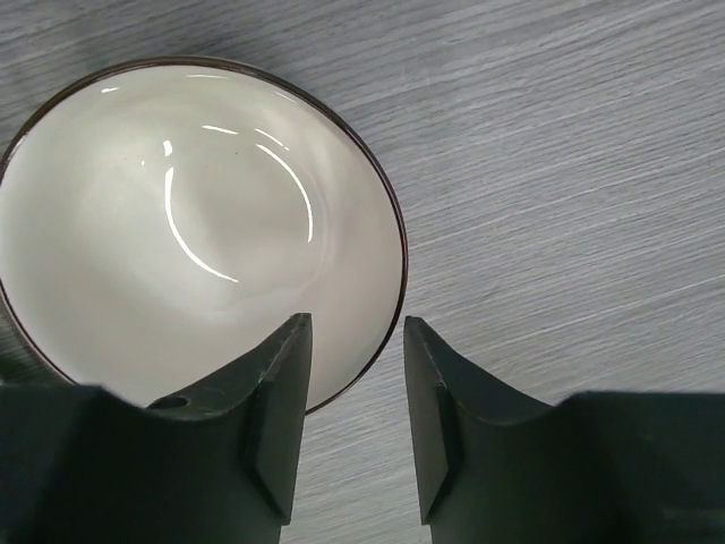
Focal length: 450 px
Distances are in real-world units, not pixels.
The vector from the spot at [408, 338] to the spot at [329, 52] has a length of 11 cm.
The vector from the spot at [42, 116] to the spot at [95, 283] has a length of 5 cm.
The vector from the spot at [134, 280] to the spot at [186, 162] has a length of 4 cm.
Of the spot at [329, 52] and the spot at [408, 338], the one with the larger depth is the spot at [329, 52].
